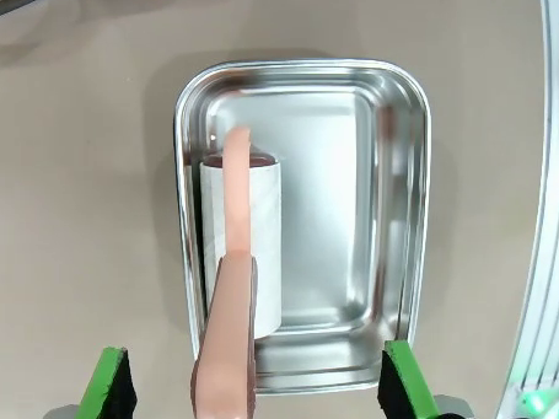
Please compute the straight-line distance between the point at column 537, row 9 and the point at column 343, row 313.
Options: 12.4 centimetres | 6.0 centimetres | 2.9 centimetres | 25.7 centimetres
25.7 centimetres
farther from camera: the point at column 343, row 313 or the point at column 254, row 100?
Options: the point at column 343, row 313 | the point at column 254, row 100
the point at column 343, row 313
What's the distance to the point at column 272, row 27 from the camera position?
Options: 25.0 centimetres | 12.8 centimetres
25.0 centimetres
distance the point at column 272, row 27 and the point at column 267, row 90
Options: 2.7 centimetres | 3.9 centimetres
3.9 centimetres
